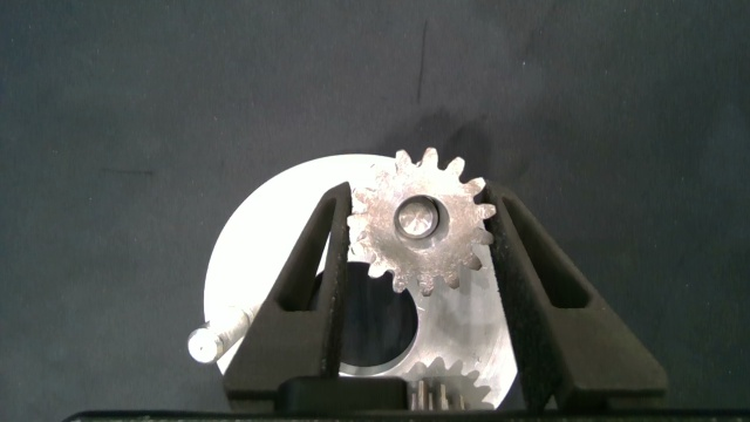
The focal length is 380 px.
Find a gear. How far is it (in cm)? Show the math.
Pixel: (415, 220)
Opposite edges: (370, 266), (474, 178)
Apparent size = √((474 − 370)² + (266 − 178)²) = 136 px
Real size ≈ 3.8 cm
Distance from the camera = focal length × real size / apparent size = 380 × 3.8 / 136 = 10.6 cm
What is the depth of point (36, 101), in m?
0.17
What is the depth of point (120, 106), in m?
0.16
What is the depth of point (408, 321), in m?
0.16
